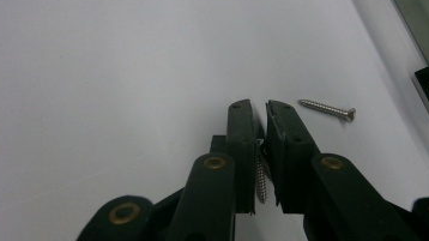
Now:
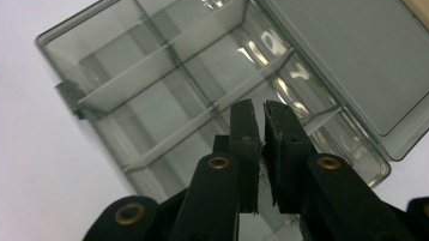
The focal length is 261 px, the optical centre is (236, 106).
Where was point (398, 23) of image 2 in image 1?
out of view
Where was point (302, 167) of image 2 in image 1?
on the gripper
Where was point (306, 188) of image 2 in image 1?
on the gripper
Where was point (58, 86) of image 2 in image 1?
out of view
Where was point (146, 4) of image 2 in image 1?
out of view
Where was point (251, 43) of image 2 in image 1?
out of view
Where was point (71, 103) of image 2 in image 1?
out of view
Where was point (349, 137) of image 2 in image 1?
out of view
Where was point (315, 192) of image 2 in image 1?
on the gripper
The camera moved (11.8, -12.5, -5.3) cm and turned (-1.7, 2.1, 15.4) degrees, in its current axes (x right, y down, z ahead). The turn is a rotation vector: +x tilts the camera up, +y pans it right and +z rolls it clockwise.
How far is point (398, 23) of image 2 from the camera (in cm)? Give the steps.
Same point in image 1: out of view, so can't triangulate
Depth ~ 21.6 cm
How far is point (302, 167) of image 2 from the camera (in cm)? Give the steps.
Same point in image 1: it moves with the camera, so can't triangulate
Depth ~ 7.2 cm
